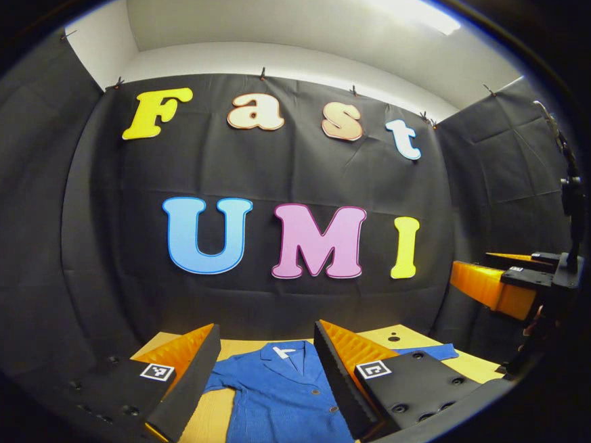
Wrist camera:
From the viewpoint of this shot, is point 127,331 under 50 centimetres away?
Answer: No
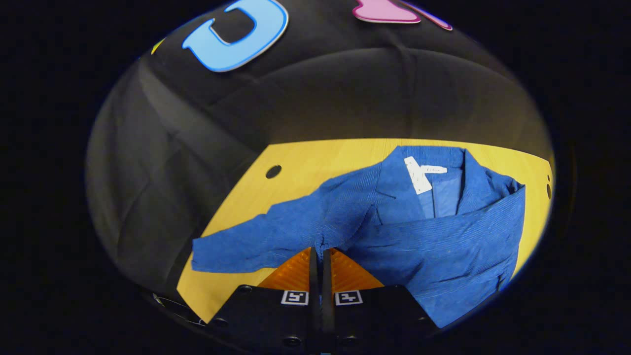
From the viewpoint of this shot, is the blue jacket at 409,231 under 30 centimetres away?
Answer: Yes
